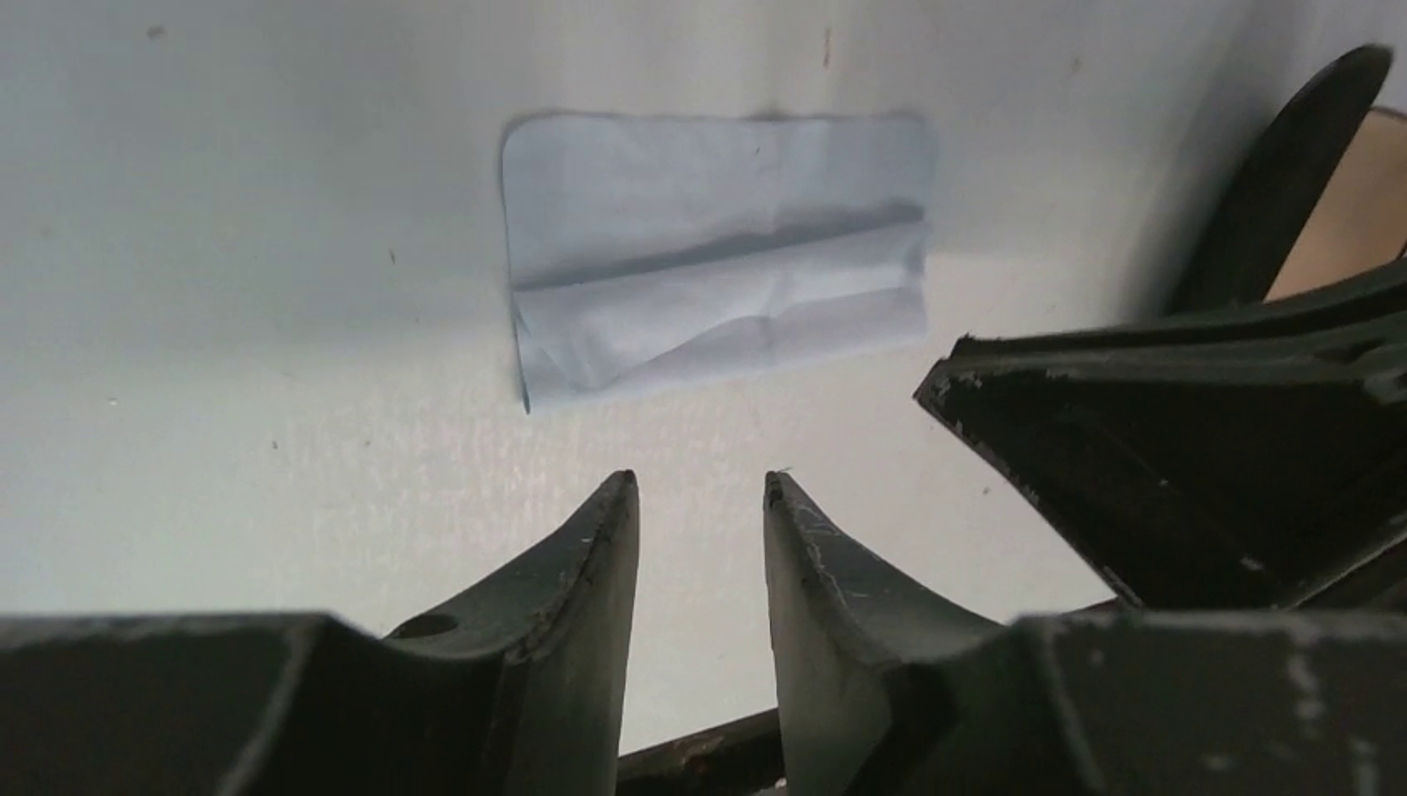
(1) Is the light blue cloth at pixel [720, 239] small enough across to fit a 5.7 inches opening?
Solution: Yes
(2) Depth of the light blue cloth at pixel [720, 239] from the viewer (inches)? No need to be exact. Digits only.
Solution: 8
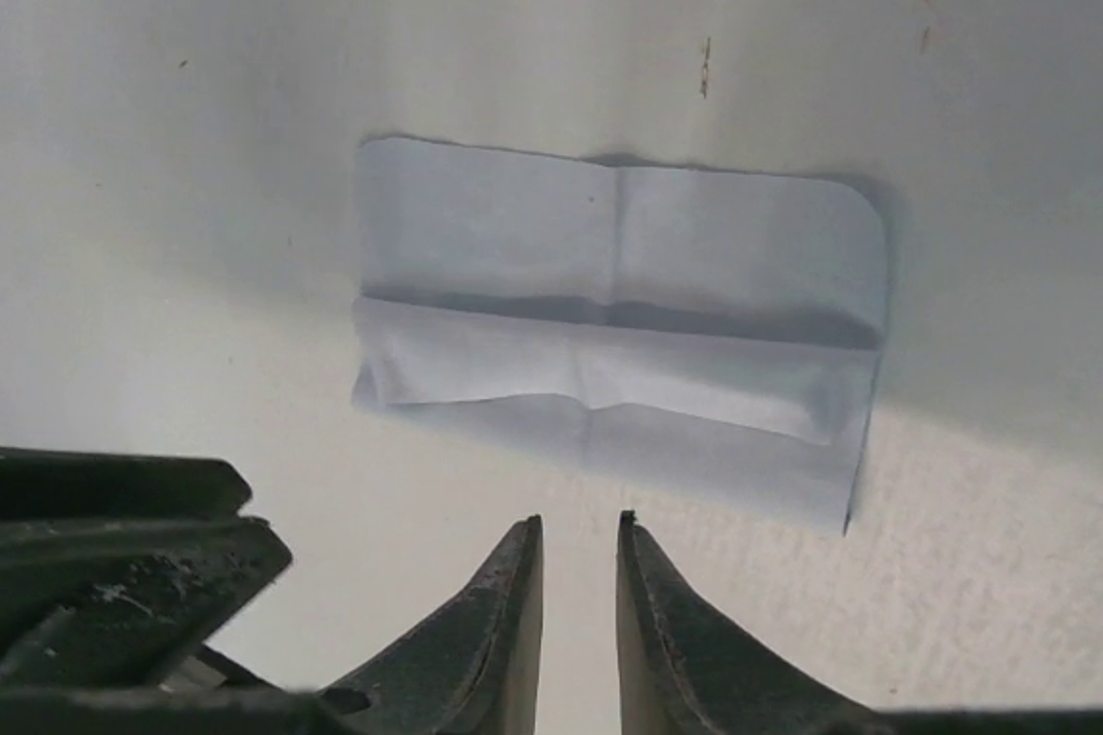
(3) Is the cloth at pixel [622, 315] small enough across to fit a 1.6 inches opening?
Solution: No
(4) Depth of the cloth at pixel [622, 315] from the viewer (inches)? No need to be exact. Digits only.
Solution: 7
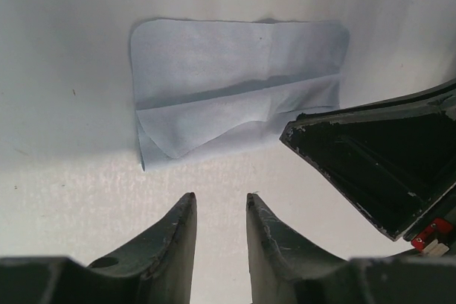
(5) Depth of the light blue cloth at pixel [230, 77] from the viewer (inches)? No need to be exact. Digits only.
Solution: 7
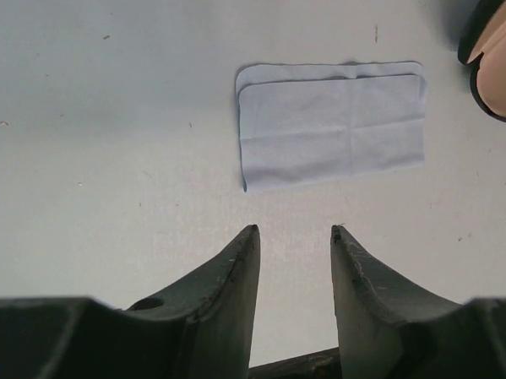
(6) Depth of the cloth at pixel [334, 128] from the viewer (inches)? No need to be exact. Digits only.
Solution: 9
